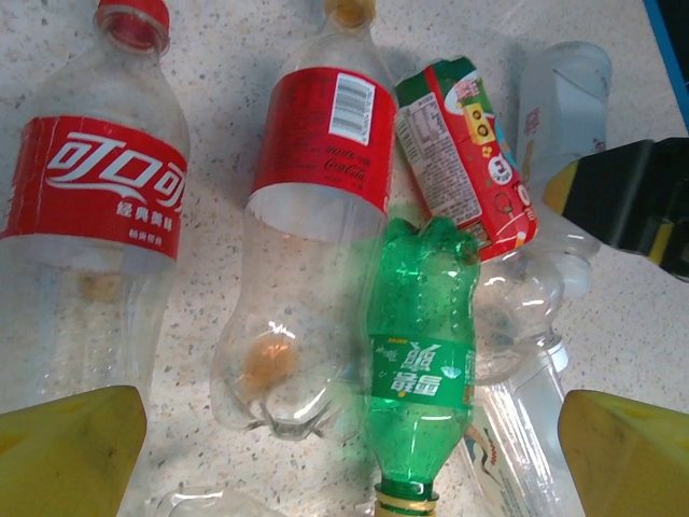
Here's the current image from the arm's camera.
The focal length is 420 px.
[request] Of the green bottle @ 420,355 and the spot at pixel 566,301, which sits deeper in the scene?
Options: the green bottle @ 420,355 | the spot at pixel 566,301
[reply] the spot at pixel 566,301
